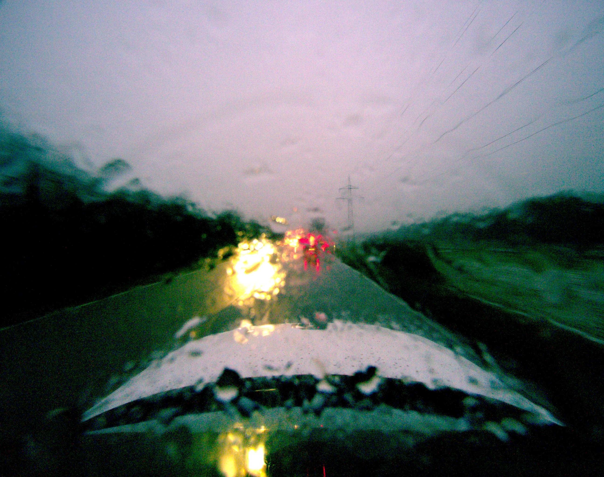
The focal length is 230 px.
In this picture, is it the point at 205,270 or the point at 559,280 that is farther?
the point at 559,280

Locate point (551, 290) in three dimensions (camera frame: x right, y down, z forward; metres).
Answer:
(20.11, 4.32, 18.50)

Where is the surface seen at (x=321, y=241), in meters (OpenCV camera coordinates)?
(1.39, 0.36, 20.66)

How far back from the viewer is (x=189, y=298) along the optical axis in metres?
5.91

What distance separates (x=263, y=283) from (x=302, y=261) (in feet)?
41.3

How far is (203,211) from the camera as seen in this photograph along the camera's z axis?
24.1 m

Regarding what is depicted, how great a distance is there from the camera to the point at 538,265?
1282 inches

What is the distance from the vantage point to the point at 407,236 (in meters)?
13.4

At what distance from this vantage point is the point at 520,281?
22.2 metres

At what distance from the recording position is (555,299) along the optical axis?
16100 millimetres

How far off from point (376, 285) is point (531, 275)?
95.2 ft

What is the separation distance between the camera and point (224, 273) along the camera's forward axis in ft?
34.1

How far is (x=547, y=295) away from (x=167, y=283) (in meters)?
25.1

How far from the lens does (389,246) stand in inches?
631

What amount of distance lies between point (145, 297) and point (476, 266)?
40506 millimetres

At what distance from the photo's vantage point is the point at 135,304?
562 centimetres

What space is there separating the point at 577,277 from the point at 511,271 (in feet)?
18.2

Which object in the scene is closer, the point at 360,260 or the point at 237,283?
the point at 237,283

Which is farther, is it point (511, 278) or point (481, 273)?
point (481, 273)

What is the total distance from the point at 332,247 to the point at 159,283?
60.7ft

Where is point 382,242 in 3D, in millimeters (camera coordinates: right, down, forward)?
(6501, 464, 19133)

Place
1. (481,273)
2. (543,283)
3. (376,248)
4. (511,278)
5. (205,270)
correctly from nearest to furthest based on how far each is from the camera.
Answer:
(205,270) → (376,248) → (543,283) → (511,278) → (481,273)

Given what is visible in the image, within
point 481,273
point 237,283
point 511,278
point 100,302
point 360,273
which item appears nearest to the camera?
point 100,302
